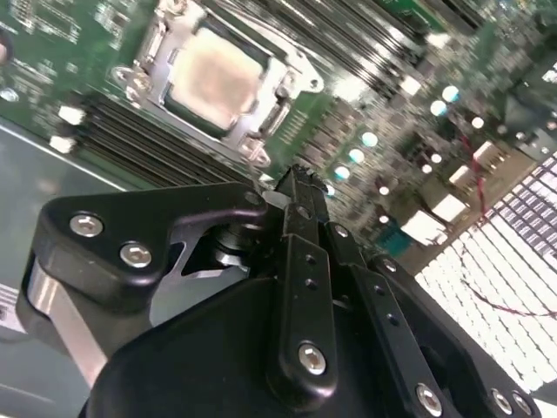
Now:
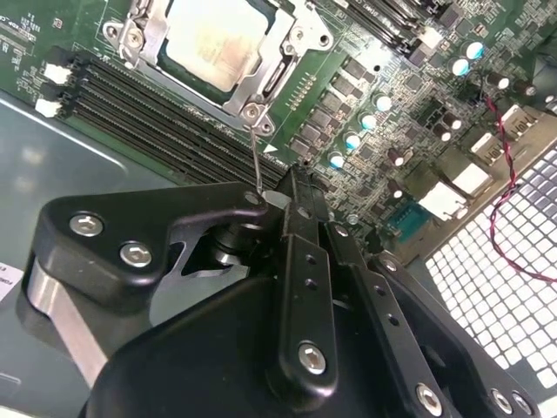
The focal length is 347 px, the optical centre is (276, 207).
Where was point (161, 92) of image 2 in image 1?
[166, 128]
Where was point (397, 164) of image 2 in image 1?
[382, 192]
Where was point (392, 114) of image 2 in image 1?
[378, 147]
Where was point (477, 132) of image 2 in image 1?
[455, 164]
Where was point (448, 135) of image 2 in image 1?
[428, 167]
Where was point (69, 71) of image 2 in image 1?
[82, 113]
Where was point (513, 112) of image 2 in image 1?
[486, 148]
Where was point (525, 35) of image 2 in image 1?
[497, 79]
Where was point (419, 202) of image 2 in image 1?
[402, 228]
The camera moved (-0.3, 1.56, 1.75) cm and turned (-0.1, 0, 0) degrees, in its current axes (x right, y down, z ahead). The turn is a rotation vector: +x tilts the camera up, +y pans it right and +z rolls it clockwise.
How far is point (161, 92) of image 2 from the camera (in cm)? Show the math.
Same point in image 1: (166, 128)
Lens distortion: small
Corrected for the turn = (166, 128) rotated by (0.1, 0, 0) degrees = (166, 127)
Parallax in y = 127 - 92 = 35 px
Pixels from centre = 127 - 207 = -80 px
Depth = (focal length * move down - pixels from centre * move ahead) / parallax = (347 * 1.56 - (-80) * 1.75) / 35 = (541.32 - (-140)) / 35 = 681.32 / 35 = 19.5 cm
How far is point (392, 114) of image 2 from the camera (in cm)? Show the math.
Same point in image 1: (378, 147)
Lens distortion: small
Corrected for the turn = (378, 147) rotated by (0.1, 0, 0) degrees = (378, 146)
Parallax in y = 146 - 114 = 32 px
Pixels from centre = 146 - 207 = -61 px
Depth = (focal length * move down - pixels from centre * move ahead) / parallax = (347 * 1.56 - (-61) * 1.75) / 32 = (541.32 - (-106.75)) / 32 = 648.07 / 32 = 20.3 cm
